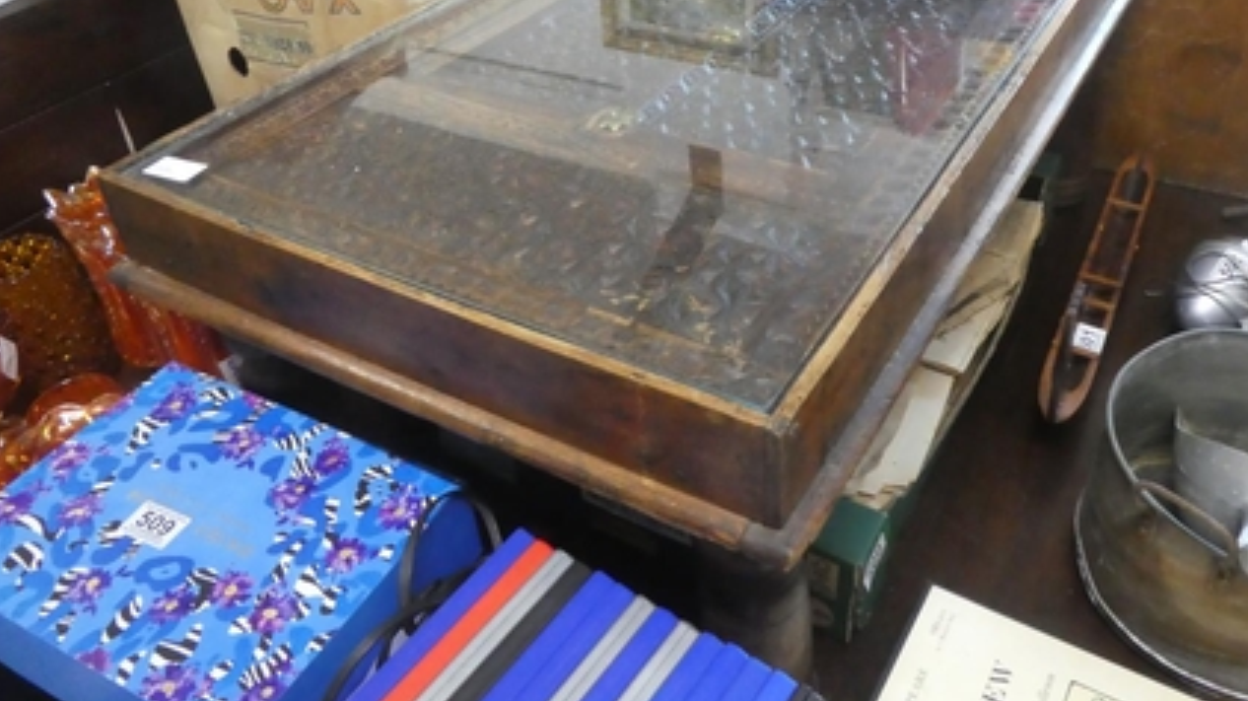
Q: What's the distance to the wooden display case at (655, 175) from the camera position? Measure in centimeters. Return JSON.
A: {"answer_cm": 119.2}
